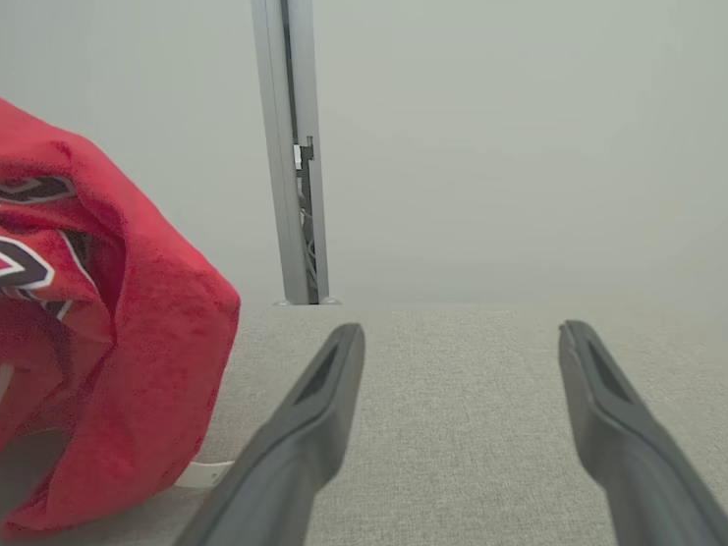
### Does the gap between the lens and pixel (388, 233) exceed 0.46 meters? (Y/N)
Y.

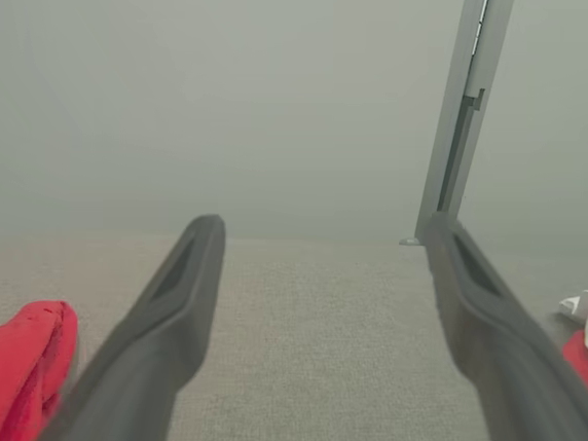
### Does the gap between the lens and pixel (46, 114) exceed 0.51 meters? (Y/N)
Y.

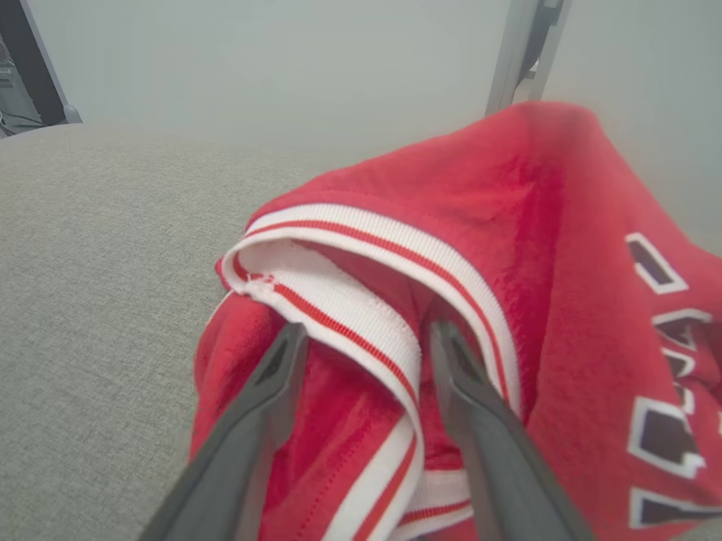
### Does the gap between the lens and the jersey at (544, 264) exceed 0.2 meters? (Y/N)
N.

